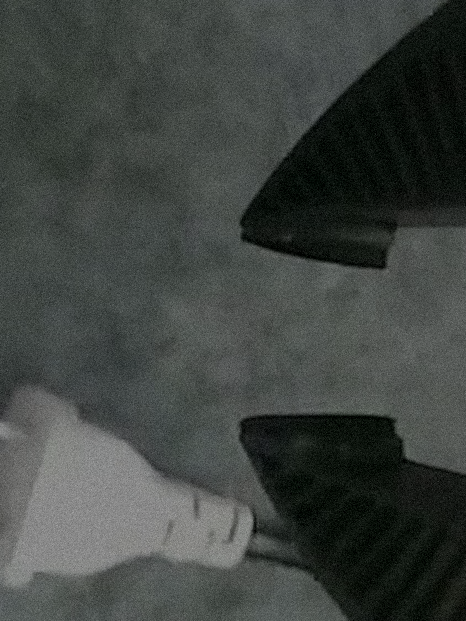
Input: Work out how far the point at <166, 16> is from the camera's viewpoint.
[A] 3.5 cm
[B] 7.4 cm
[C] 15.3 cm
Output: C
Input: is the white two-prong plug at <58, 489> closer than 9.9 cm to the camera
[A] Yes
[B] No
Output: B
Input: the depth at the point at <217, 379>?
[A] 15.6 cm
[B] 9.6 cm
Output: A
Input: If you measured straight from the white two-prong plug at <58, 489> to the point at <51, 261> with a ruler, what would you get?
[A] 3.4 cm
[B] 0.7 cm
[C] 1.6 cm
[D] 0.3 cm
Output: A
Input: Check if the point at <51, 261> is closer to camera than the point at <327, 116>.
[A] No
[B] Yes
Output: A
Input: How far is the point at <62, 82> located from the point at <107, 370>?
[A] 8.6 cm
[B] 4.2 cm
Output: B
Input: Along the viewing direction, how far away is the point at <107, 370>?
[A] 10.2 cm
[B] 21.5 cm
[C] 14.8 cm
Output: C
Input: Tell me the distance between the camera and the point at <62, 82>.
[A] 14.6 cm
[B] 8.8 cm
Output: A
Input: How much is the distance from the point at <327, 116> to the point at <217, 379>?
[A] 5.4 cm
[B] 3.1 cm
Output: A
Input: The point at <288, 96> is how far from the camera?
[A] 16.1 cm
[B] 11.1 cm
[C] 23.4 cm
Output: A
